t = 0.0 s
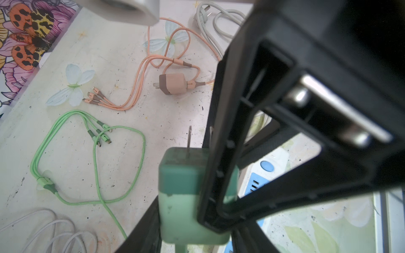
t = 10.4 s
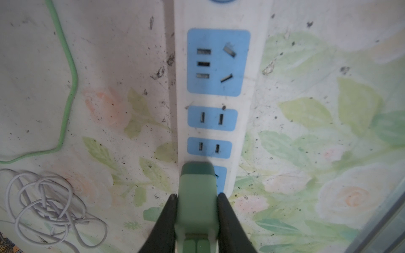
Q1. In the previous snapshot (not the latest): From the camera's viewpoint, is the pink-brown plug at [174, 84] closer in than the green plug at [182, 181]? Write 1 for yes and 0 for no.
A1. 0

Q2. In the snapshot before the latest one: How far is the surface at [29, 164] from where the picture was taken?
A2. 275 mm

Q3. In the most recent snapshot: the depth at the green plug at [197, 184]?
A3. 92 mm

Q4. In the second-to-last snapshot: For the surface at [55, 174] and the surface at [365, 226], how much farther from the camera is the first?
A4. 58 mm

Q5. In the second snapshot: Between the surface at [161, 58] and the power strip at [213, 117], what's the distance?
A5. 63 mm

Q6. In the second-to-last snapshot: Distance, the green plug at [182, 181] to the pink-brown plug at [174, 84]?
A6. 213 mm

